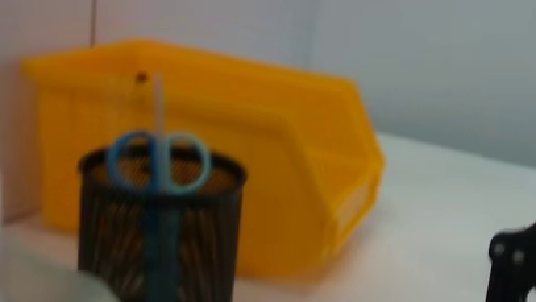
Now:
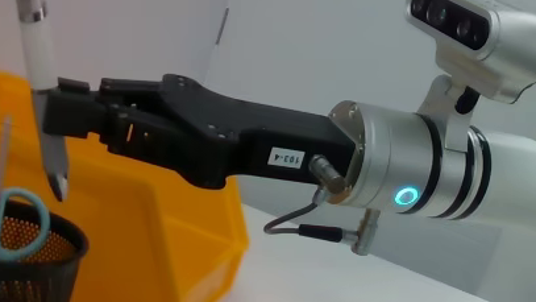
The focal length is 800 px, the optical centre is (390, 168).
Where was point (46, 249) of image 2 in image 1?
[212, 182]
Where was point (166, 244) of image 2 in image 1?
[312, 167]
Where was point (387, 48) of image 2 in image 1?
out of view
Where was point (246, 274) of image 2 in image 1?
[386, 192]
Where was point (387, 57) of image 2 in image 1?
out of view
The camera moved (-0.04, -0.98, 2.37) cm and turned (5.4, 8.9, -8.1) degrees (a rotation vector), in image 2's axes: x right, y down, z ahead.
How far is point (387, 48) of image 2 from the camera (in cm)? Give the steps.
Same point in image 1: out of view, so can't triangulate
Depth ≈ 94.5 cm
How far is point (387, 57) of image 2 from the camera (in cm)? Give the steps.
Same point in image 1: out of view, so can't triangulate
Depth ≈ 94.7 cm
